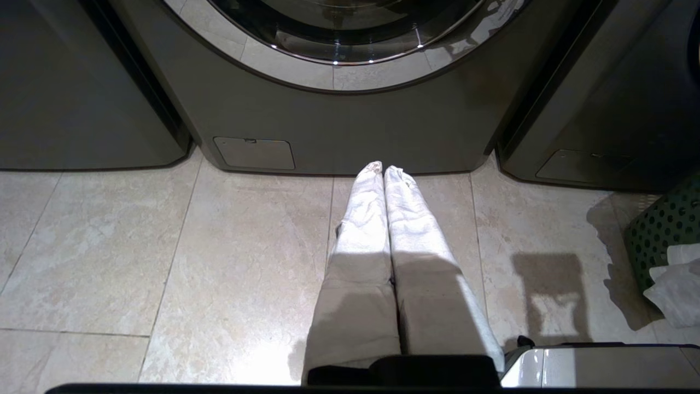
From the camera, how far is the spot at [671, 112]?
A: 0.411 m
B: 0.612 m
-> B
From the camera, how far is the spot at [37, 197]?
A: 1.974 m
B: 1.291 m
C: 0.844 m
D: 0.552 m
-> C
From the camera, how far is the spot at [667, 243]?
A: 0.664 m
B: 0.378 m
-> A
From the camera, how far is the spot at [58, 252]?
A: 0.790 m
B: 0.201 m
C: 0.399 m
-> A
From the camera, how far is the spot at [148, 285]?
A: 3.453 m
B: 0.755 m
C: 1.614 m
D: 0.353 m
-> B
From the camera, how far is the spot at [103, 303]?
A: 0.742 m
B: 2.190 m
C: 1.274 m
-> A
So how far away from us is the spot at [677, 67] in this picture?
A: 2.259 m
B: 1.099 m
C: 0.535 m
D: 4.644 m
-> C
